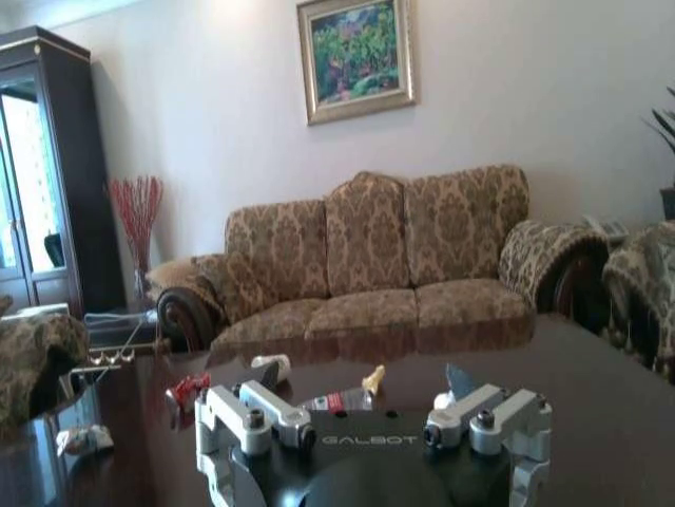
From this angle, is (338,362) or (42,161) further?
(42,161)

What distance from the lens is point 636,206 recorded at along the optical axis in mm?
2260

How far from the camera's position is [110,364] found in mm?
2089

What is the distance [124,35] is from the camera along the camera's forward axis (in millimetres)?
2797

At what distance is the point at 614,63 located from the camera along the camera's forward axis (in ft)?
7.29

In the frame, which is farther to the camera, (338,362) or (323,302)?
(323,302)

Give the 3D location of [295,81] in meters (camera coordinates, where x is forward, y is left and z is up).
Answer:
(2.595, 0.340, 1.006)

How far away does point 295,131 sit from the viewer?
2.63 meters

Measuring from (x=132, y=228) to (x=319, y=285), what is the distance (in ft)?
5.22

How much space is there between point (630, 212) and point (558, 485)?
95.73 inches

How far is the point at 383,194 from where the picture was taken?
7.528 ft

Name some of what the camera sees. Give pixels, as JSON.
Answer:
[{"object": "bottle", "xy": [340, 399]}]

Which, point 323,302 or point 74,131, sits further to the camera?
point 74,131

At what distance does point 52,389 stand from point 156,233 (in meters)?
1.58

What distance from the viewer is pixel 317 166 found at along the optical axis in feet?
8.59

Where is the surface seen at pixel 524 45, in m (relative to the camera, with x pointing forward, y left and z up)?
(2.306, -1.245, 1.080)

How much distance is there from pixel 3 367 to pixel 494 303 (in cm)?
212.8

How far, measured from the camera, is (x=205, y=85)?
2716mm
